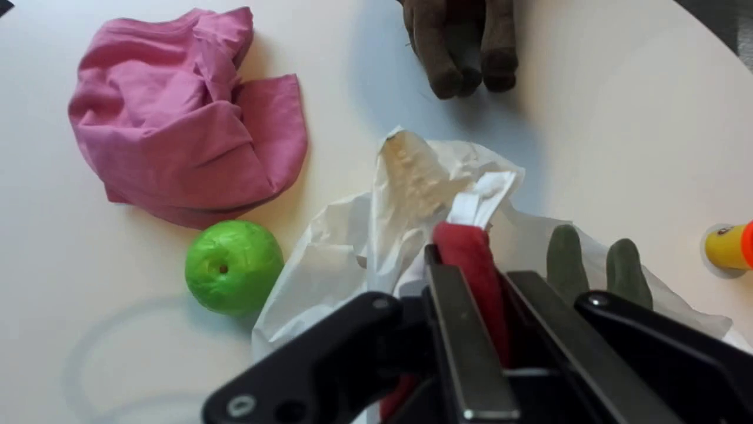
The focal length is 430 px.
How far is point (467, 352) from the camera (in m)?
0.090
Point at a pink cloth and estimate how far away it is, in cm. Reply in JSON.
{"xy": [192, 139], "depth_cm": 34.0}
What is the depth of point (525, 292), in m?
0.123
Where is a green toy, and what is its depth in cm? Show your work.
Position in the image: (233, 258)
Opposite edges: (210, 309), (253, 223)
Apparent size = √((253 - 210)² + (309 - 223)²) = 96 px
Physical size ≈ 7.4 cm
Distance = focal length × physical size / apparent size = 430 × 7.4 / 96 = 33.1 cm
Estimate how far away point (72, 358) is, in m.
0.387
